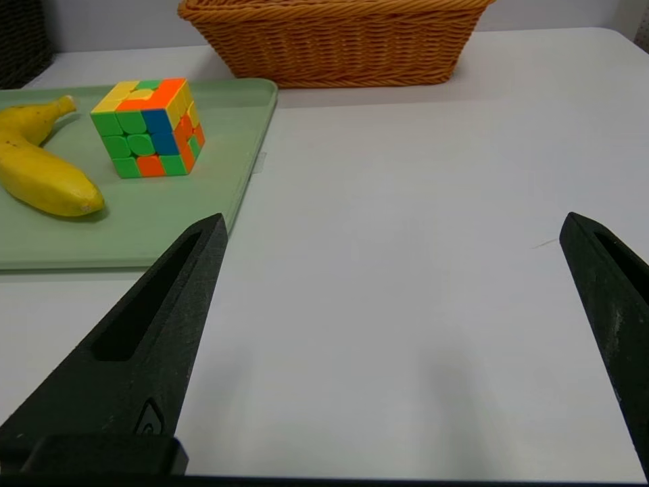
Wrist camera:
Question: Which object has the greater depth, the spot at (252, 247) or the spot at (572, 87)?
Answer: The spot at (572, 87) is the farther one.

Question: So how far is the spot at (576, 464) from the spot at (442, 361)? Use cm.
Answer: approx 6.6 cm

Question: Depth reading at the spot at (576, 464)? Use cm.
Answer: That's 16.3 cm.

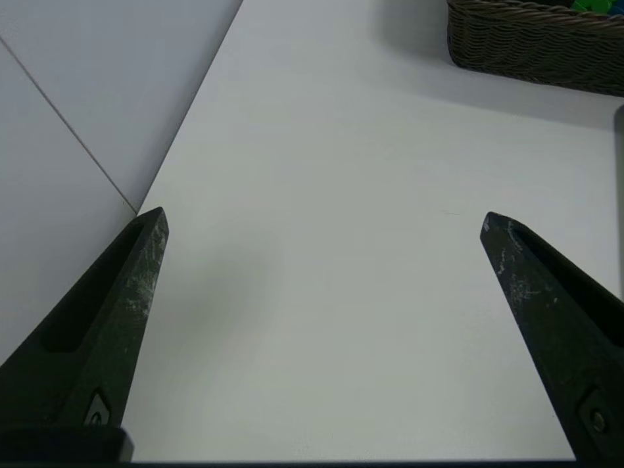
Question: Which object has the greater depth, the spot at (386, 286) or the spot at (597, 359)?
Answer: The spot at (386, 286) is the farther one.

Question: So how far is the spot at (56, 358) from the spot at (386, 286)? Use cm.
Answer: approx 29.9 cm

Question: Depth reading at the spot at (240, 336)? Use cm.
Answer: That's 33.1 cm.

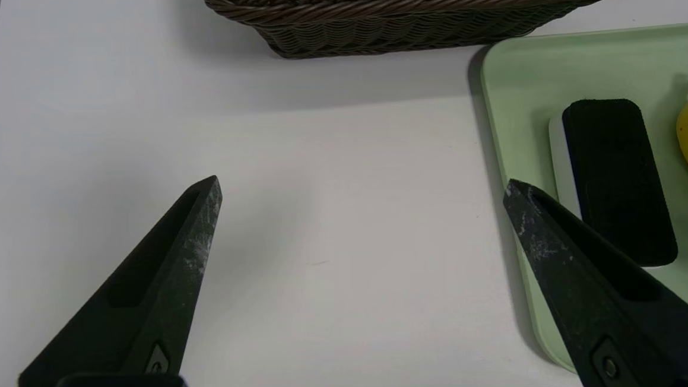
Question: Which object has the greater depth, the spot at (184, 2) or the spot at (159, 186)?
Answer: The spot at (184, 2) is the farther one.

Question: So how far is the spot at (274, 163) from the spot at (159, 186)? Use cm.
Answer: approx 9.4 cm

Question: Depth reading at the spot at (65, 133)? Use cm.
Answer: That's 31.6 cm.

